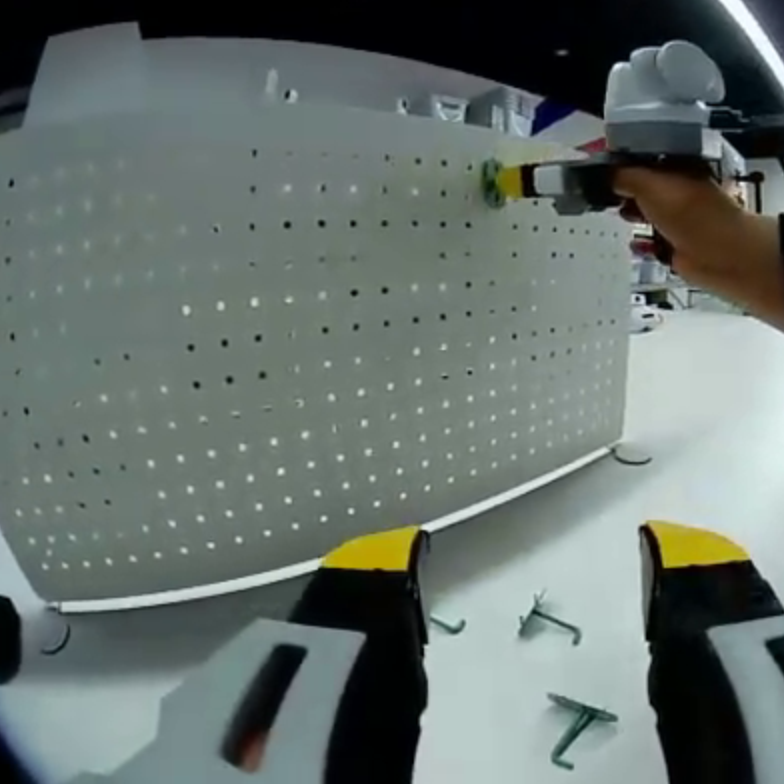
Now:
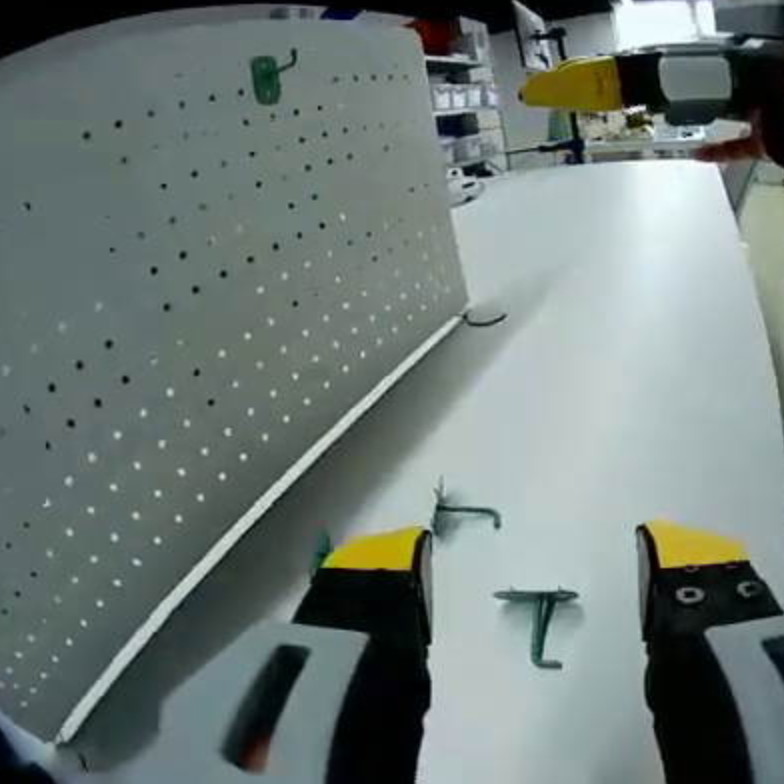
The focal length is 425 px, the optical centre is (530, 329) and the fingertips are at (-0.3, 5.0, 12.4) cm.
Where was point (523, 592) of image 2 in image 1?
[572, 701]
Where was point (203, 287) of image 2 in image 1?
[363, 326]
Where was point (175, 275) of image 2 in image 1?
[341, 306]
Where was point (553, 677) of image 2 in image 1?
[567, 774]
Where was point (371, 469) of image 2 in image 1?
[478, 560]
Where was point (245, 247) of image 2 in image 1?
[414, 306]
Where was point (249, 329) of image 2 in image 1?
[394, 380]
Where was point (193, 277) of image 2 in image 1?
[357, 314]
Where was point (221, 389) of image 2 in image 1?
[349, 422]
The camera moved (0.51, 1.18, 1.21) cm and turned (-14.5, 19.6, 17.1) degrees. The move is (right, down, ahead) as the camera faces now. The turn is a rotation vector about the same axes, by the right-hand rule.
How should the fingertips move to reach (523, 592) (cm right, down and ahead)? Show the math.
Match in image 1: (572, 701)
Lens distortion: too large to triangulate
Depth by eye ~ 18.8 cm
Right of the camera ~ -0.3 cm
Down from the camera ~ 13.5 cm
From the fingertips = (right, down, depth) - fingertips = (-0.3, 13.5, 18.8) - (-0.3, 5.0, 12.4) = (0.0, 8.5, 6.4) cm
Would closing now pinch that exact spot? no
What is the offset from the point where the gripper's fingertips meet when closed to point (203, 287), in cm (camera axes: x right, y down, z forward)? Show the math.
Match in image 1: (363, 326)
Lens distortion: too large to triangulate
Depth by eye ~ 22.7 cm
Right of the camera ~ -22.6 cm
Down from the camera ~ -3.0 cm
From the fingertips = (right, down, depth) - fingertips = (-22.6, -3.0, 22.7) - (-0.3, 5.0, 12.4) = (-22.3, -8.0, 10.3) cm
Would closing now pinch that exact spot? no
